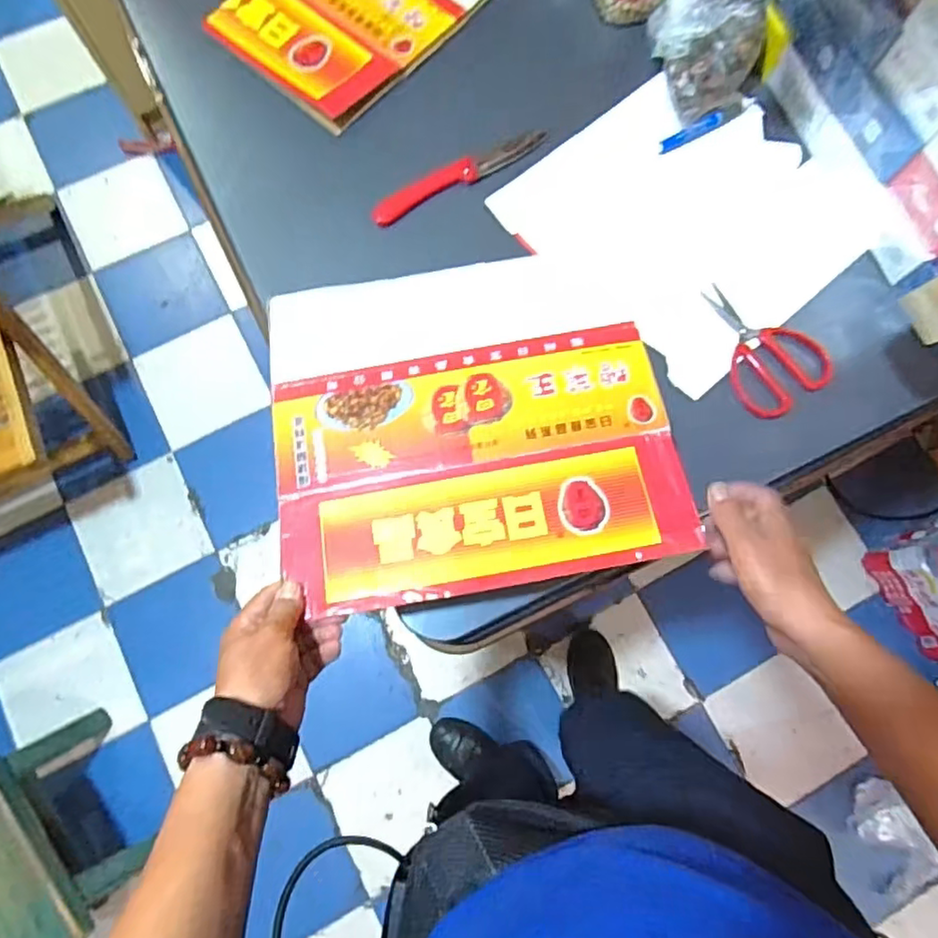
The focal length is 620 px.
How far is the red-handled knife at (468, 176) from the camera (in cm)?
64.4
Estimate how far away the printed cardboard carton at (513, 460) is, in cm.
53.0
